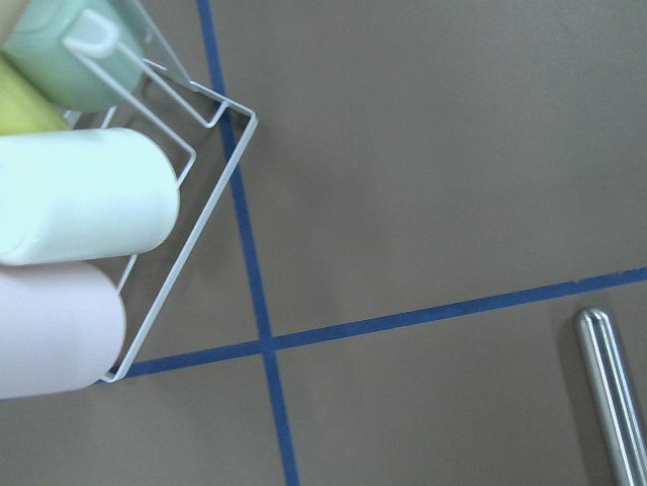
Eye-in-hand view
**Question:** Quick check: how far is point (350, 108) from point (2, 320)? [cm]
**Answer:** 26.9 cm

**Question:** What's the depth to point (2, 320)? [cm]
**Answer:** 20.0 cm

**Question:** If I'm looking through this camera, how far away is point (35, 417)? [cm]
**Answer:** 34.6 cm

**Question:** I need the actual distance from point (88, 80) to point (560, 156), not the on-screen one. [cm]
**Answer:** 32.6 cm

